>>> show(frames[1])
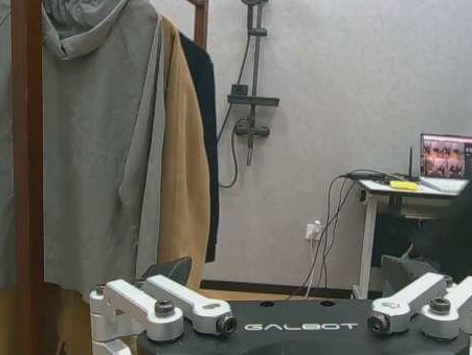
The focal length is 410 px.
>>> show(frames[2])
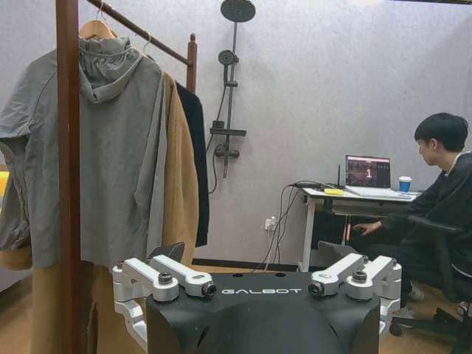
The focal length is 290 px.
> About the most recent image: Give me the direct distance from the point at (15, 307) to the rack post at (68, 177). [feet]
~4 feet
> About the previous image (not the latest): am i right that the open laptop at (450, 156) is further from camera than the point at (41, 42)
Yes.
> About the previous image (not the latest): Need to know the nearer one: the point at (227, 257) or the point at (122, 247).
The point at (122, 247) is closest.
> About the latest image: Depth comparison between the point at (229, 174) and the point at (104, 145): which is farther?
That's the point at (229, 174).
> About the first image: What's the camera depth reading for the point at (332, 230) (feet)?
The depth is 8 feet.
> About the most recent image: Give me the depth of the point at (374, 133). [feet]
That's 8 feet.
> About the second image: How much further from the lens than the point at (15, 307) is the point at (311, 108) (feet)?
Around 2 feet, I think.
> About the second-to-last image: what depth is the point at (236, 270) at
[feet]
About 8 feet.
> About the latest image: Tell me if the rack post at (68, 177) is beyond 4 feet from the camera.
No.
